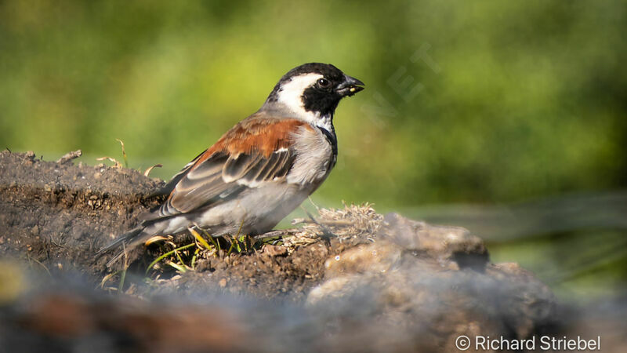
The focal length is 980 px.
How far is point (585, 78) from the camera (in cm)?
59.5
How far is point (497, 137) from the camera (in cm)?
59.2
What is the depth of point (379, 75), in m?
0.583
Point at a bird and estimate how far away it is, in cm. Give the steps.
Position in the image: (255, 164)
Edges: (110, 263), (361, 81)
Size in pixels = √((361 - 110)² + (263 - 81)²) = 310 px
Actual size ≈ 14.3 cm
Depth = focal length · actual size / size in pixels = 980 · 14.3 / 310 = 45.2 cm
